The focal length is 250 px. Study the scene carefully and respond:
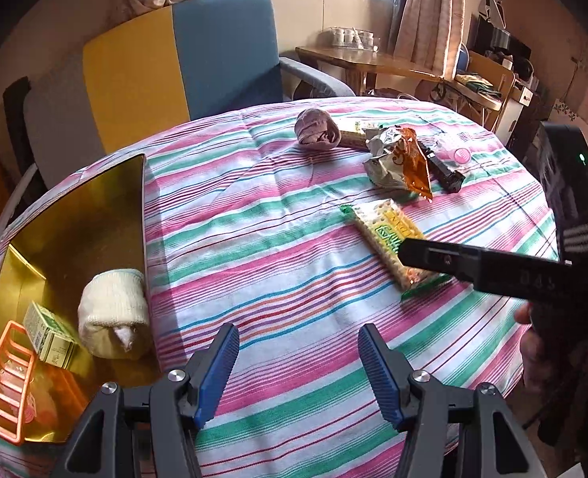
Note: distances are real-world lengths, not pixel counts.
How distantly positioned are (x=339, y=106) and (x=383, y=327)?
16.27 inches

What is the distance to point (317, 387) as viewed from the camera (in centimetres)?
13.8

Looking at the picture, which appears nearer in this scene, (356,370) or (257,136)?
(356,370)

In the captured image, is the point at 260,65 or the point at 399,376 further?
the point at 260,65

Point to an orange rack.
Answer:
[9,382]

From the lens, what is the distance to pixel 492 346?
14.3cm

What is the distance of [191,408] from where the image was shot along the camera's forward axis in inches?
2.31

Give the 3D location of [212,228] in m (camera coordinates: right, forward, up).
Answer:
(-0.079, 0.229, 0.012)

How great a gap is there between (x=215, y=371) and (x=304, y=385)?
3.28 inches

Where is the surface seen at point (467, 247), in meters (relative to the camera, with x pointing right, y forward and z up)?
(0.084, 0.097, -0.002)

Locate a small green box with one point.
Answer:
[49, 335]

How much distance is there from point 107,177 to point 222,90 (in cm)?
73.0

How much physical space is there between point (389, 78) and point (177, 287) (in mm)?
1628

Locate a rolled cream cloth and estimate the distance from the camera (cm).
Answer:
(112, 311), 11.9 cm

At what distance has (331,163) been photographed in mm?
299

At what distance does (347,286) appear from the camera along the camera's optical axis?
0.605 feet

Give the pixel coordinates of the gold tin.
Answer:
[76,223]

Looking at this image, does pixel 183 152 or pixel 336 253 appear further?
pixel 183 152

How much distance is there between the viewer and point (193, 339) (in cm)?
15.8

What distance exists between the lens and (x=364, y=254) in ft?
0.683

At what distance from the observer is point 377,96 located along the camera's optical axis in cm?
90.1
